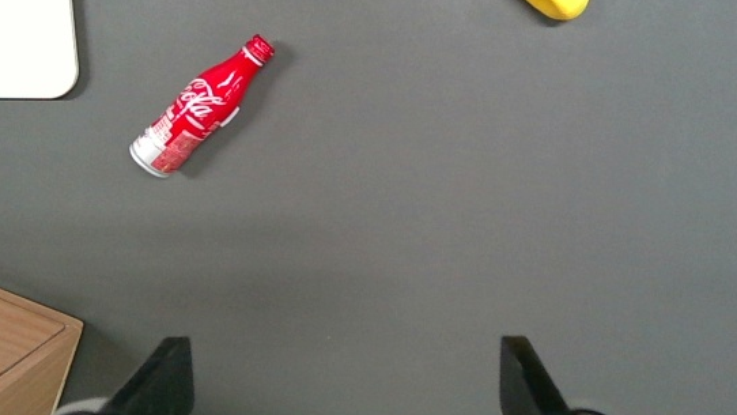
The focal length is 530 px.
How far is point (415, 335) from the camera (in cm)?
63.5
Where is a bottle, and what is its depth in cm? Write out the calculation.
Position in the image: (208, 104)
Endpoints: (144, 168), (269, 43)
Size in the image = sqrt((269 - 144)**2 + (168 - 43)**2) = 177 px
Actual size ~ 19.2 cm
Depth = focal length * actual size / size in the image = 530 * 19.2 / 177 = 57.5 cm
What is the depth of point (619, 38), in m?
0.572
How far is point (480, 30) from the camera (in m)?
0.577
